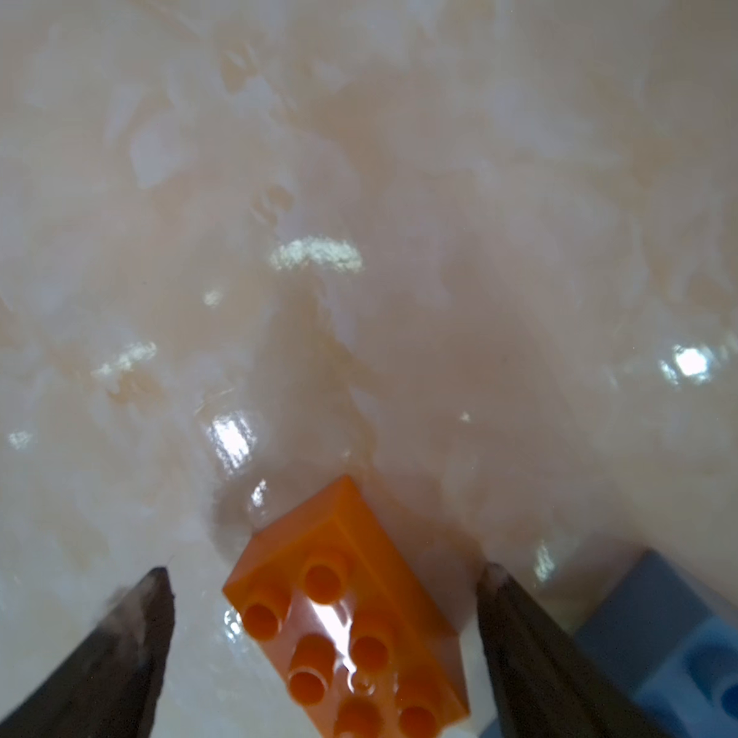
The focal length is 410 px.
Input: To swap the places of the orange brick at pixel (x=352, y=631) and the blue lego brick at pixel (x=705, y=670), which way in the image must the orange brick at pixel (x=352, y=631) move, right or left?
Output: Right.
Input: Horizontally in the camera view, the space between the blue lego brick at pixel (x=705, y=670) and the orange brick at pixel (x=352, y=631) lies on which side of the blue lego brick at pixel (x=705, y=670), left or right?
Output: Left.
